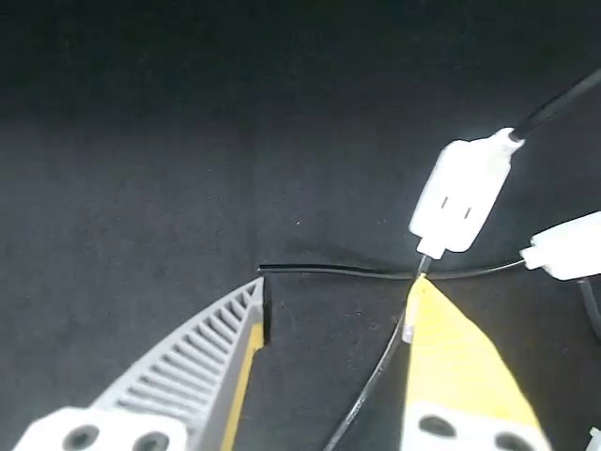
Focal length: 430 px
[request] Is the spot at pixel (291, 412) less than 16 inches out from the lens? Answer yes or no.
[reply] yes
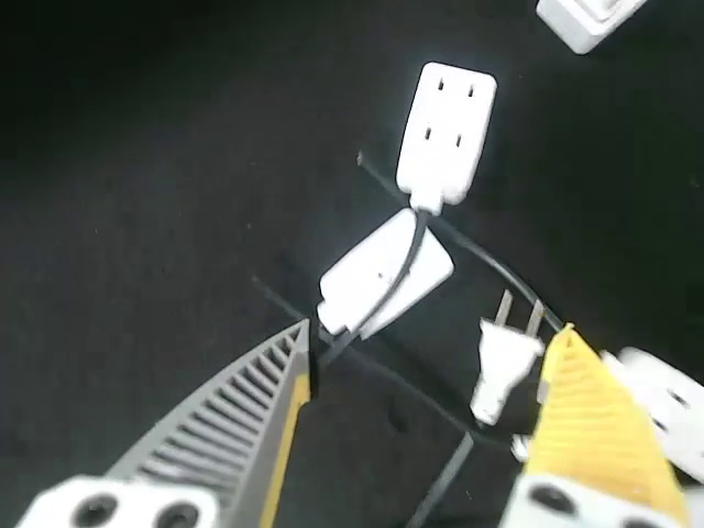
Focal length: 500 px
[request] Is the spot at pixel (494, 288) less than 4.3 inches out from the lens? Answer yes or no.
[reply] no
